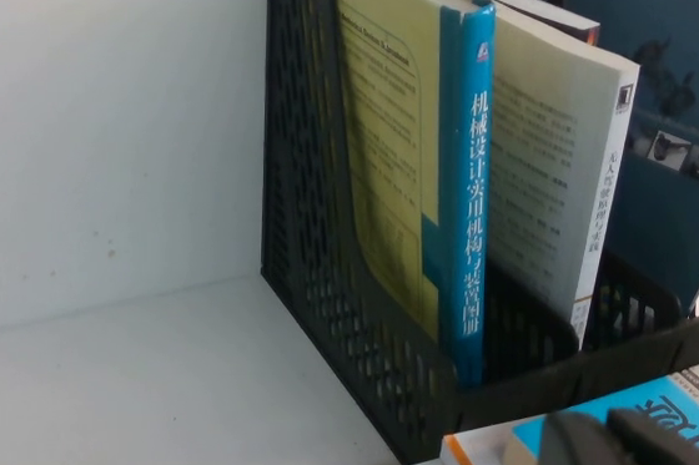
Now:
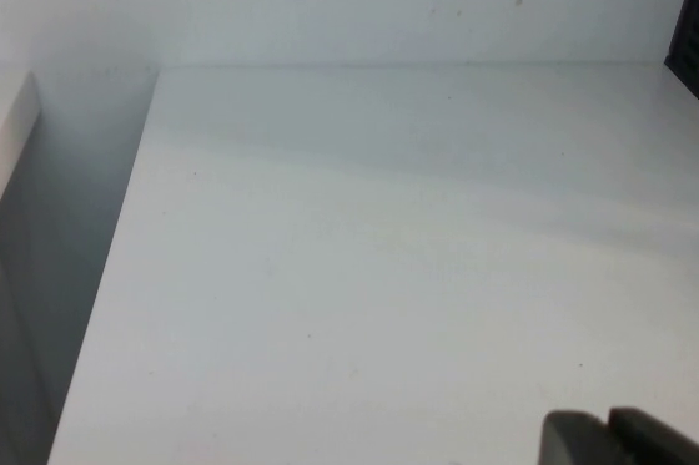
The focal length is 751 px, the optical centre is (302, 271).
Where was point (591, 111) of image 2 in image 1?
[198, 352]
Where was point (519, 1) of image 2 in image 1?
[113, 252]
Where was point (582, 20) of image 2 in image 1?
[177, 255]
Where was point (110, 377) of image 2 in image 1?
out of view
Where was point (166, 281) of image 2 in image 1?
out of view
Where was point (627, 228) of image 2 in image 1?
out of view
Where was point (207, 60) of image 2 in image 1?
out of view
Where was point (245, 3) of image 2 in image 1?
out of view
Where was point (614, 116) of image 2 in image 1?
[219, 354]
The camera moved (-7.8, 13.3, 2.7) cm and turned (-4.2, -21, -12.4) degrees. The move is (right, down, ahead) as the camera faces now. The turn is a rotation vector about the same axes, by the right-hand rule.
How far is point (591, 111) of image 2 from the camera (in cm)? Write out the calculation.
Same point in image 1: (198, 352)
Lens distortion: small
Without the rotation = (198, 352) rotated by (4.2, 21, 12.4) degrees = (465, 303)
Parallax in y = 303 - 111 = 192 px
Pixels from centre = 303 - 271 = 32 px
Depth = (focal length · move down - pixels from centre · move ahead) / parallax = (751 · 13.3 - 32 · 2.7) / 192 = (9988.3 - 86.4) / 192 = 9901.9 / 192 = 51.6 cm
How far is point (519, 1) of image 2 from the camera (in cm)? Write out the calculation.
Same point in image 1: (113, 252)
Lens distortion: small
Without the rotation = (113, 252) rotated by (4.2, 21, 12.4) degrees = (405, 188)
Parallax in y = 188 - 1 = 187 px
Pixels from centre = 188 - 271 = -83 px
Depth = (focal length · move down - pixels from centre · move ahead) / parallax = (751 · 13.3 - (-83) · 2.7) / 187 = (9988.3 - (-224.1)) / 187 = 10212.4 / 187 = 54.6 cm
